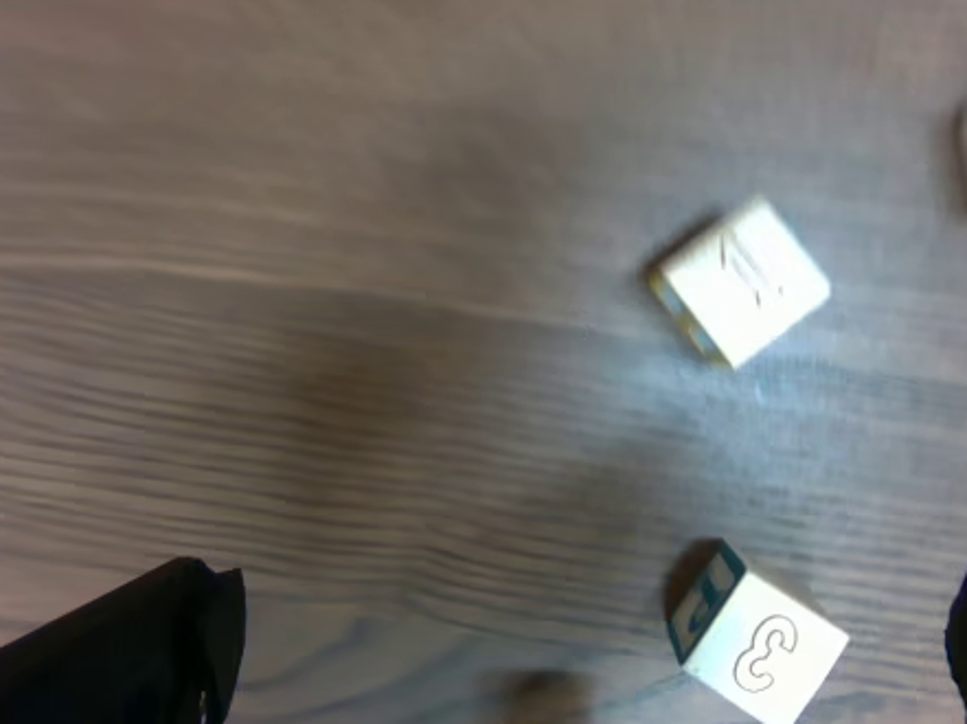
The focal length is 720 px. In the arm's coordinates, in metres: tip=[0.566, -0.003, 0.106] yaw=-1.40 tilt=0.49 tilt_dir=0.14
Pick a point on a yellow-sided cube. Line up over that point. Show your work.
Yellow-sided cube: at (737, 284)
Going straight down, the gripper lands at: (559, 481)
Offset right in the picture ≈ 0.043 m
Offset up in the picture ≈ 0.053 m
Picture right, in the arm's axes = (cos(yaw), sin(yaw)) = (cos(-1.40), sin(-1.40)) = (0.170, -0.985)
Picture up, in the arm's axes = (-sin(yaw), cos(yaw)) = (0.985, 0.170)
Move = offset right * picture right + offset up * picture up = 0.043 * (0.170, -0.985) + 0.053 * (0.985, 0.170) = (0.060, -0.033) m
Goal = tip + move = (0.566, -0.003) + (0.060, -0.033) = (0.626, -0.036) m
Length of the move = sqrt(0.060^2 + (-0.033)^2) = 0.068 m
Already lined up (within 0.02 m)? 0.068 >= 0.02, so no
